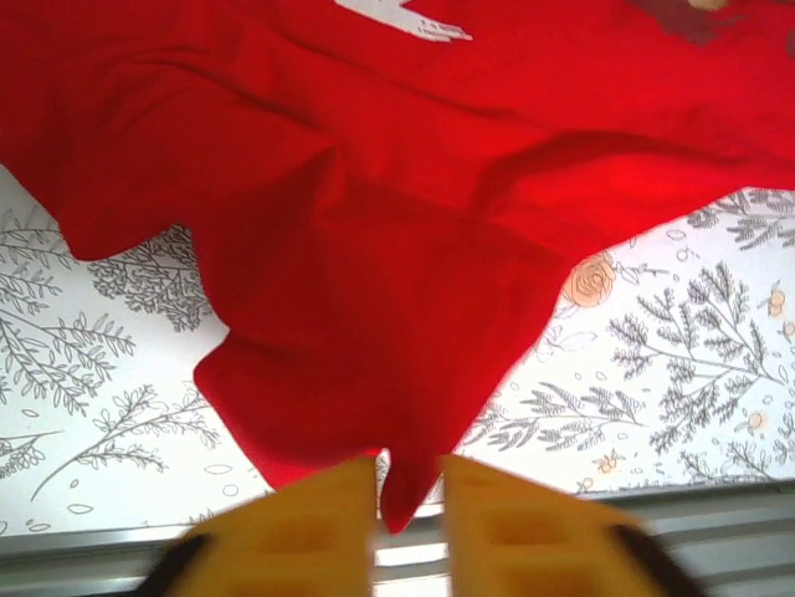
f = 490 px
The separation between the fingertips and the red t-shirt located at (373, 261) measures 0.116 m.
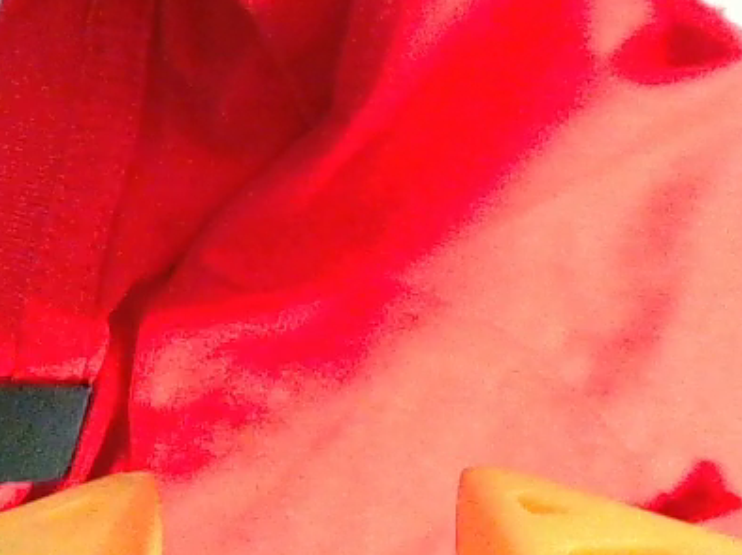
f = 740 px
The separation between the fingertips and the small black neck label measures 0.050 m.
